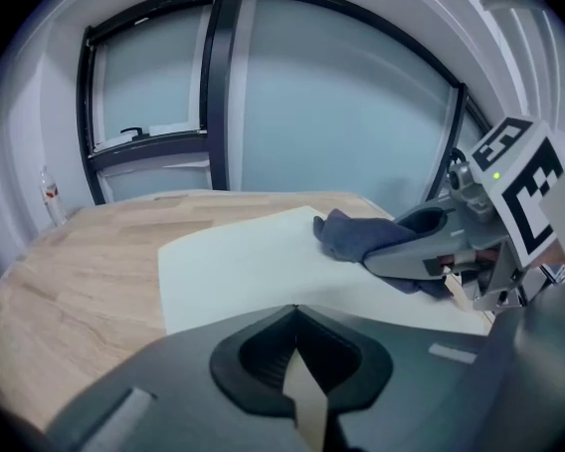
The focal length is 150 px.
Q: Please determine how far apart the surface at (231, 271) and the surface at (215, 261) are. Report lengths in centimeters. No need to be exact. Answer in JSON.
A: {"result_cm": 2}
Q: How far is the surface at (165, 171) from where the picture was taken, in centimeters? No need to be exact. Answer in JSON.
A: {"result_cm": 72}
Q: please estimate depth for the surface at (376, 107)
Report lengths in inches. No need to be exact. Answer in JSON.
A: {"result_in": 26}
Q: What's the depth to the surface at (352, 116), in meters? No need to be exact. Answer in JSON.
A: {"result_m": 0.70}
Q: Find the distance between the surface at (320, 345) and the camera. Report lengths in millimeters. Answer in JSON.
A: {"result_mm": 71}
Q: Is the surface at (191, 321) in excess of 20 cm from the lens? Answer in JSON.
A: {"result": false}
